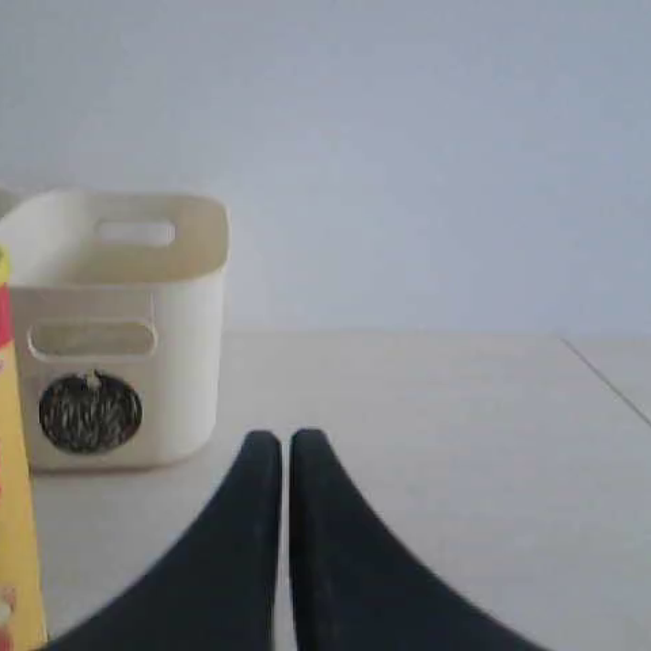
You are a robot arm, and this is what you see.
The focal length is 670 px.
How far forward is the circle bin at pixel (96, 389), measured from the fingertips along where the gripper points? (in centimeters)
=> 29.6 cm
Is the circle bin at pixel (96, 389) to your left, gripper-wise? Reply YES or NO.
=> YES
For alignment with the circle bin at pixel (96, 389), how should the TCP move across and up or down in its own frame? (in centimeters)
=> left: 12.8 cm and down: 14.0 cm
